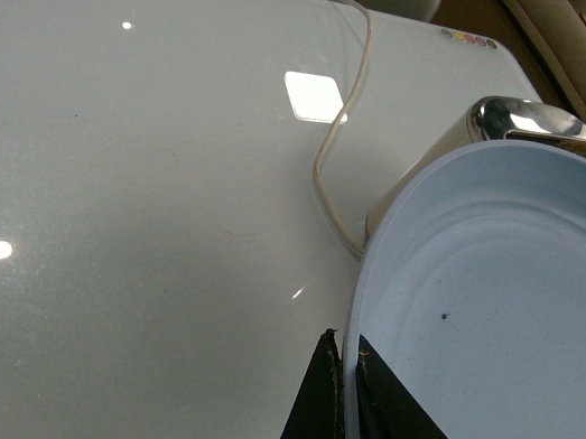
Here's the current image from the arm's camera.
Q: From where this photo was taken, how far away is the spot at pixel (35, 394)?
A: 284 mm
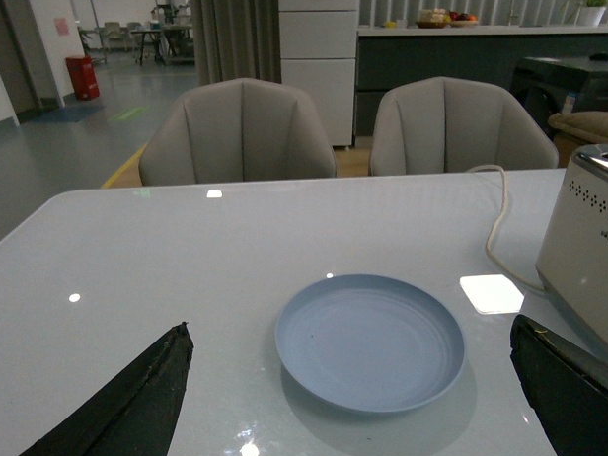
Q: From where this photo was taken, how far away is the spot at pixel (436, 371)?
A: 398 mm
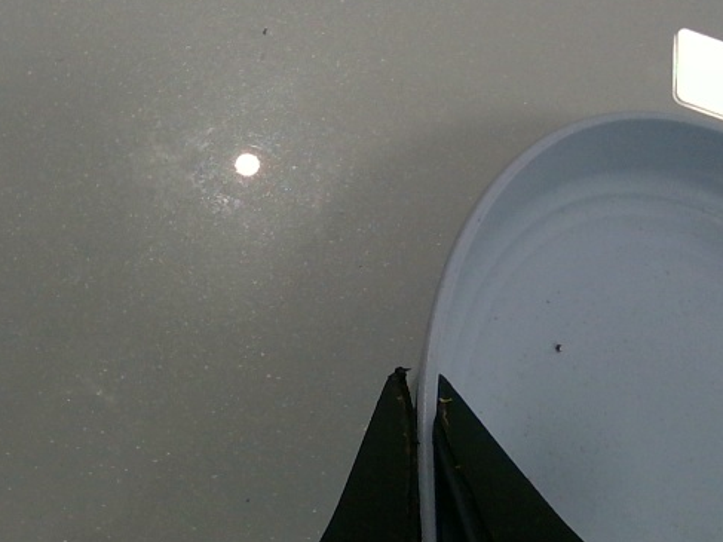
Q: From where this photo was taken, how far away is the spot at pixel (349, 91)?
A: 180 mm
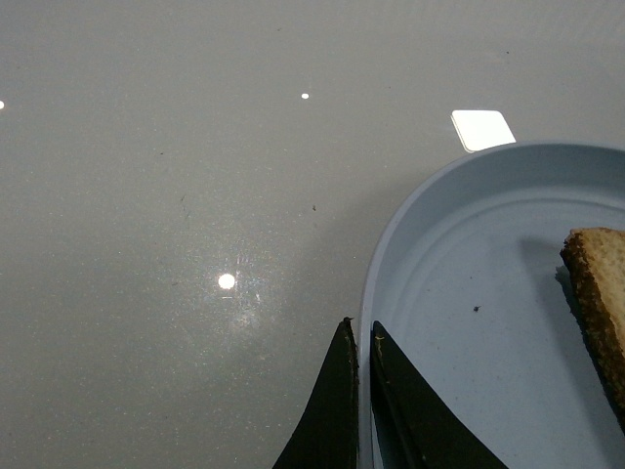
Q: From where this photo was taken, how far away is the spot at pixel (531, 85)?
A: 222 mm
